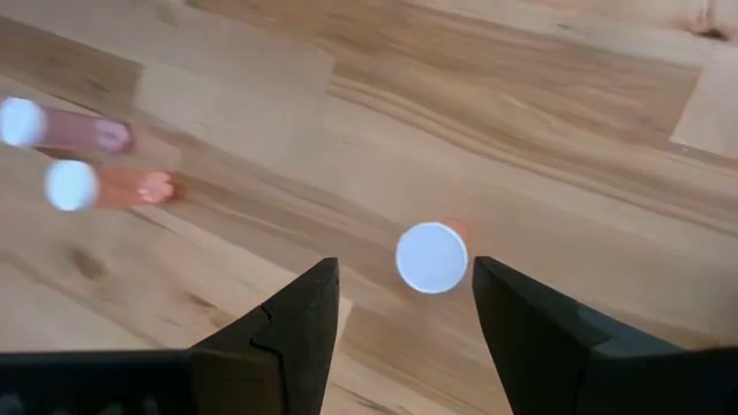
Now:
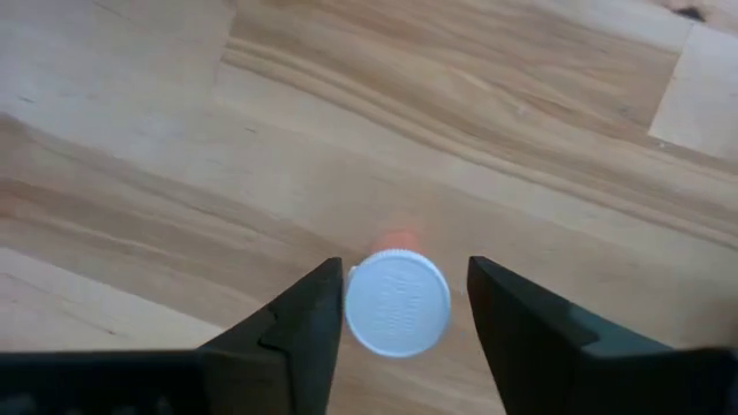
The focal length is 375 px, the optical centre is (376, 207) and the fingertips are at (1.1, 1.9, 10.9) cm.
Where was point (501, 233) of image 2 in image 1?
[533, 223]
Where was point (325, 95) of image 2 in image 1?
[399, 116]
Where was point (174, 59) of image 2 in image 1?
[293, 93]
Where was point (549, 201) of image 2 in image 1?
[576, 197]
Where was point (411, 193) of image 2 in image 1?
[460, 189]
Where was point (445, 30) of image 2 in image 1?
[489, 63]
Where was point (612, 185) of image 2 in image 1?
[635, 184]
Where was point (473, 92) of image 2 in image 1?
[512, 110]
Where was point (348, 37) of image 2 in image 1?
[416, 72]
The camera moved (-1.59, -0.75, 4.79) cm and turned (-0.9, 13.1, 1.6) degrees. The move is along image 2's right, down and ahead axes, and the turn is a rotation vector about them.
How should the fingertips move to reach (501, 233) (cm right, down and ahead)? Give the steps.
In image 1: (533, 223)
Lens distortion: small
Without the rotation = (533, 223) rotated by (0.9, -13.1, -1.6) degrees = (440, 213)
Parallax in x = 440 - 501 = -61 px
Pixels from centre = 440 - 376 = 64 px
Depth = (focal length × move right - pixels from centre × move ahead) / parallax = (375 × (-1.59) - 64 × 4.79) / (-61) = (-596.25 - 306.56) / (-61) = -902.81 / (-61) = 14.8 cm
Right of the camera = (x - centre x) × depth / focal length = (501 - 376) × 14.8 / 375 = 4.9 cm
Down from the camera = (y - centre y) × depth / focal length = (233 - 207) × 14.8 / 375 = 1.0 cm
Offset = (right, down, depth) - fingertips = (4.9, 1.0, 14.8) - (1.1, 1.9, 10.9) = (3.8, -0.9, 3.9) cm
Would the fingertips close on that exact spot? no
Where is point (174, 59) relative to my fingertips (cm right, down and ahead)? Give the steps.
In image 1: (293, 93)
Lens distortion: small, but the parallax is too slight for a reliable depth
Depth by eye ≈ 15.3 cm
Right of the camera ≈ -8.4 cm
Down from the camera ≈ -6.1 cm
Offset = (right, down, depth) - fingertips = (-8.4, -6.1, 15.3) - (1.1, 1.9, 10.9) = (-9.5, -8.0, 4.4) cm
Would the fingertips close on that exact spot? no
